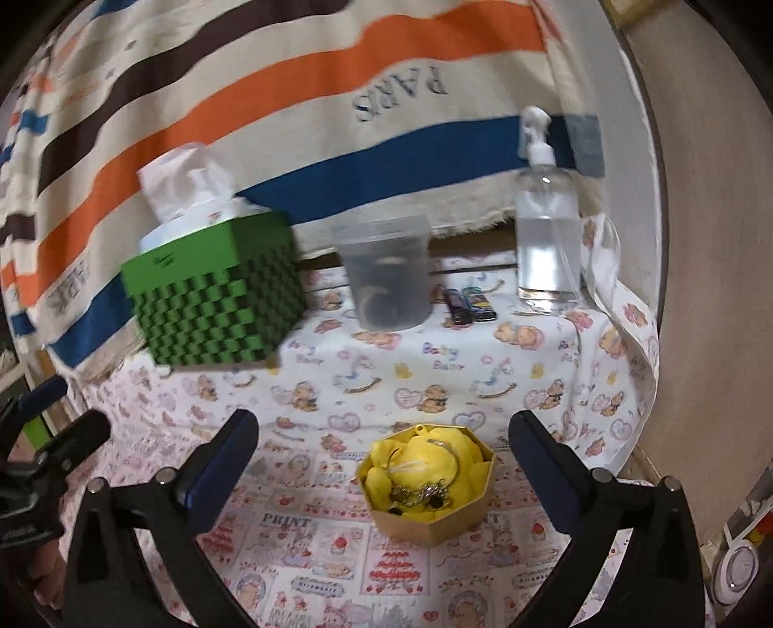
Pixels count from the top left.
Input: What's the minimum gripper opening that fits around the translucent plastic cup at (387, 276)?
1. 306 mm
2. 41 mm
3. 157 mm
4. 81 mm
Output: 4
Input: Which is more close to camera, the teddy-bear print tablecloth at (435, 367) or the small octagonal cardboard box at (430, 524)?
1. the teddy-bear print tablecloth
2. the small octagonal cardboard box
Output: 2
